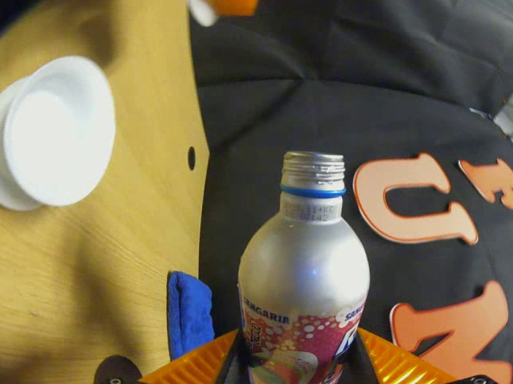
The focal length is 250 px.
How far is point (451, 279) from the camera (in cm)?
47.7
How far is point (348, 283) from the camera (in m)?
0.09
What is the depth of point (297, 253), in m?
0.09
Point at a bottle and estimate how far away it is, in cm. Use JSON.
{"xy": [302, 274], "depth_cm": 8.9}
